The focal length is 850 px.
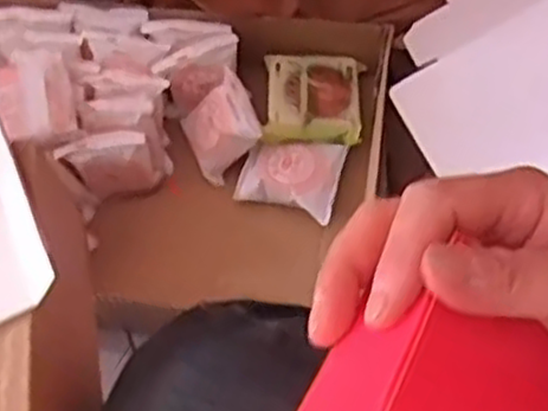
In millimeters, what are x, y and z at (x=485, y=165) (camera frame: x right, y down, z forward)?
(186, -35, 732)

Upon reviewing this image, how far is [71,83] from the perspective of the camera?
31.97 inches

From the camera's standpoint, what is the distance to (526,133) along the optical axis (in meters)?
0.729

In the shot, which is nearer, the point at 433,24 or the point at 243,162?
the point at 433,24

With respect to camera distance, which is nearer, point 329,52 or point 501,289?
point 501,289

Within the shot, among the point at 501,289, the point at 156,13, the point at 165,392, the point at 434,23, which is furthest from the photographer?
the point at 156,13

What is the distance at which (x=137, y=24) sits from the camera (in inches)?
32.70

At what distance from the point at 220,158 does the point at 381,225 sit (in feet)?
1.810

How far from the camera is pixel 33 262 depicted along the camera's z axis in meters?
0.365

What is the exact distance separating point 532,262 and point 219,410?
6.13 inches

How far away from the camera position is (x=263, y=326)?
15.33 inches

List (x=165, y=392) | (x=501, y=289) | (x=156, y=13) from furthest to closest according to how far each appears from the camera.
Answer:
1. (x=156, y=13)
2. (x=165, y=392)
3. (x=501, y=289)

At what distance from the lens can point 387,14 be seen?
2.719 ft

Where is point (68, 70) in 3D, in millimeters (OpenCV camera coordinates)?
(-193, -127, 801)

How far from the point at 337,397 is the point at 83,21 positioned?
67.1 centimetres

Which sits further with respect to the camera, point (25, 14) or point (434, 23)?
point (25, 14)

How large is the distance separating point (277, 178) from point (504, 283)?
0.558 meters

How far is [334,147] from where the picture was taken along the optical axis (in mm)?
818

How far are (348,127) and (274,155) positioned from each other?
0.078 metres

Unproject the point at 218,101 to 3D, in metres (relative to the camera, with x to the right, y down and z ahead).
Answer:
(-0.053, -0.099, 0.807)

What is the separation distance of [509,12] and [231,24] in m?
0.267

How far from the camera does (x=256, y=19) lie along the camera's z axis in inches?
32.94

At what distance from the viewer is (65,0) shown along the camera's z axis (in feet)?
2.766
